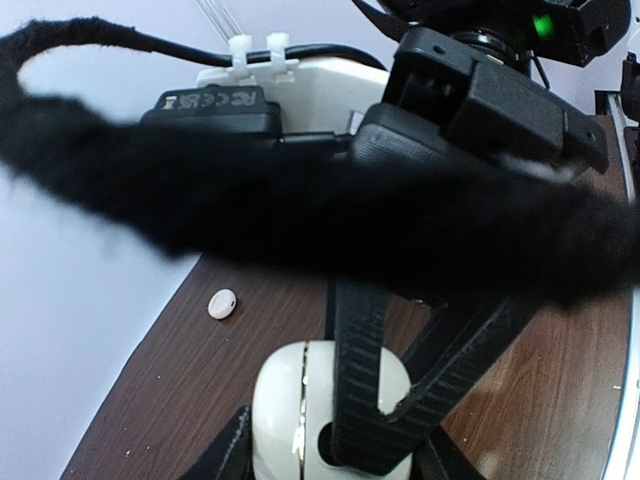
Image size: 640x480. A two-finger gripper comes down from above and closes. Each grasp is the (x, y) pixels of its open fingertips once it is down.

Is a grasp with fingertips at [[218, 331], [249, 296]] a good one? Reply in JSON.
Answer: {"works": false, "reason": "slips"}

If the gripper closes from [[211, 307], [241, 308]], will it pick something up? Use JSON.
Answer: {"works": true}

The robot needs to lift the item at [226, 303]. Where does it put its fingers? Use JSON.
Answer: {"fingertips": [[211, 324], [239, 290]]}

